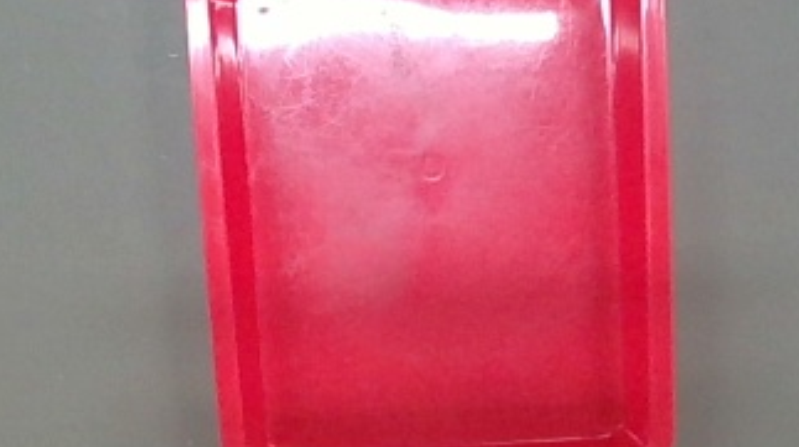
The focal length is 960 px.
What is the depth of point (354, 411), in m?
0.583
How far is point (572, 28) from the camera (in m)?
0.551
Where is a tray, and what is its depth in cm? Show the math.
Location: (434, 97)
Endpoints: (202, 225), (667, 196)
Apparent size = √((667 - 202)² + (225 - 196)²) = 466 px
True size ≈ 26.2 cm
Depth = focal length × true size / apparent size = 960 × 26.2 / 466 = 54.0 cm
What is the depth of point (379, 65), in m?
0.555
